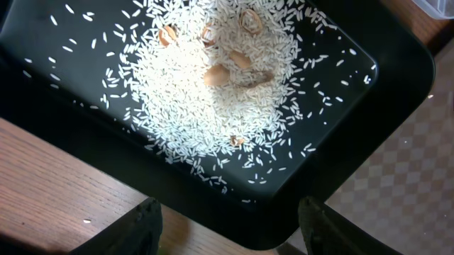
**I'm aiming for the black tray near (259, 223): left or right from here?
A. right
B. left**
A.

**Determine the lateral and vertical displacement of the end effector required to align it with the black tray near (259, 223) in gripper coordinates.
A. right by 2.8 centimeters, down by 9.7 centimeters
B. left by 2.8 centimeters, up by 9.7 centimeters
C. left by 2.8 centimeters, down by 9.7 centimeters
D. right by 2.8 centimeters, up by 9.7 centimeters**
A.

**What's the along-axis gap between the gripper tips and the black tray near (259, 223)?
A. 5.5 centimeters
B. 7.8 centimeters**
B.

